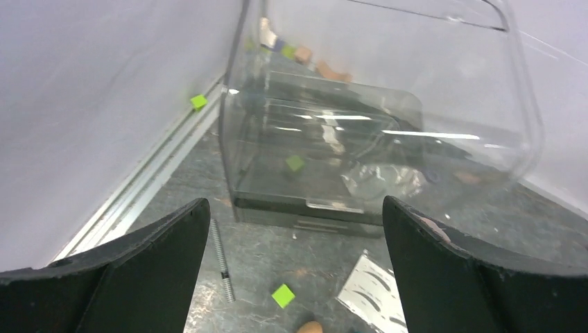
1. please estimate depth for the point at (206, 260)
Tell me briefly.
18.0 inches or so.
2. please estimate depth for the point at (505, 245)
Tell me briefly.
21.5 inches or so.
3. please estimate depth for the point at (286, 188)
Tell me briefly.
13.9 inches or so.
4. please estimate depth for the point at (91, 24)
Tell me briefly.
12.8 inches or so.
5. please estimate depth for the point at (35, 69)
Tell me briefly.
11.7 inches or so.
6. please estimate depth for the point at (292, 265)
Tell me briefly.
18.7 inches or so.
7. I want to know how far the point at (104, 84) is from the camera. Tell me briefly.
Maybe 15.2 inches.
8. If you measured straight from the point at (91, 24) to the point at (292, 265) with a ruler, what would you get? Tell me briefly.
Around 16.1 inches.
